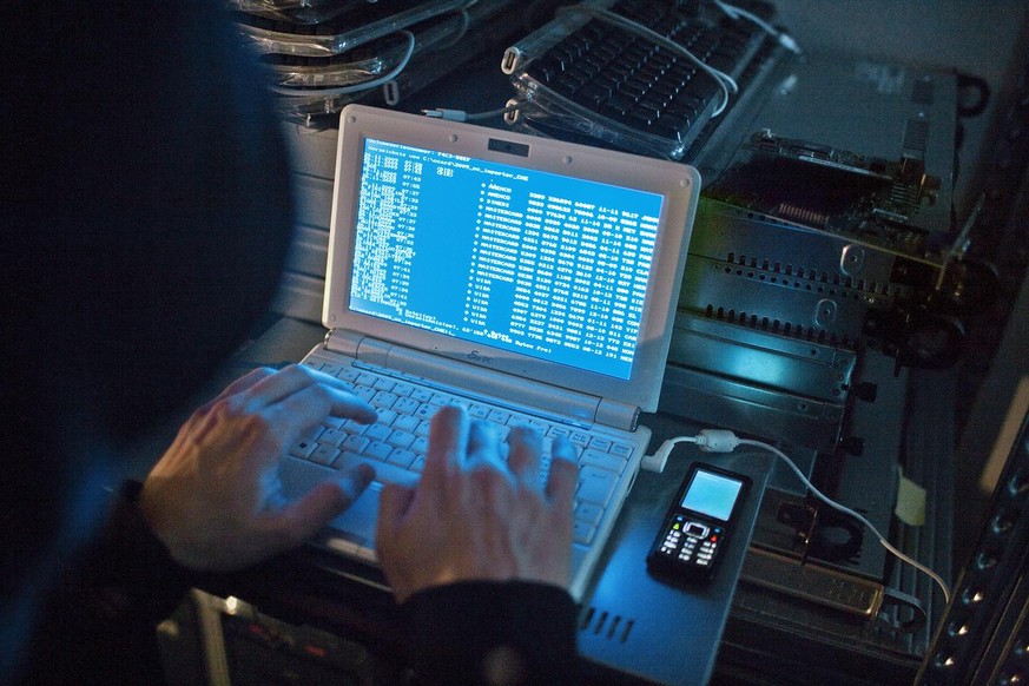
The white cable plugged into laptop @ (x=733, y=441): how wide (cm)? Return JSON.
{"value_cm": 0.4}
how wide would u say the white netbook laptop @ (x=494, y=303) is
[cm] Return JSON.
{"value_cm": 26.0}
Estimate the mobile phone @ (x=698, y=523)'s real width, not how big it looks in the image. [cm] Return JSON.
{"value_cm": 4.3}
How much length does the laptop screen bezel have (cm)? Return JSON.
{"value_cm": 24.5}
